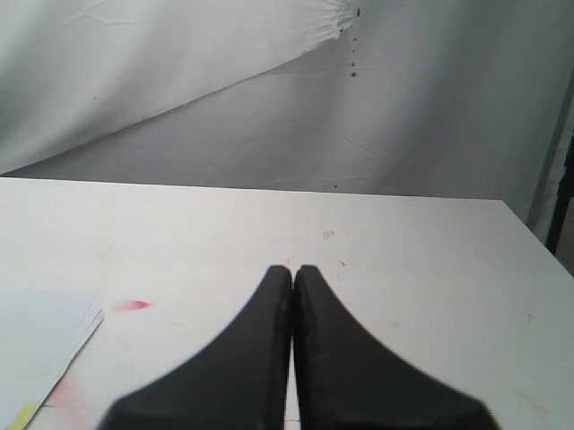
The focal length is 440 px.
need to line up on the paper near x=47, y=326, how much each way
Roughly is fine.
Roughly 21 cm left and 17 cm down.

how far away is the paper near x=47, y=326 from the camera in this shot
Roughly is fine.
Maybe 40 cm.

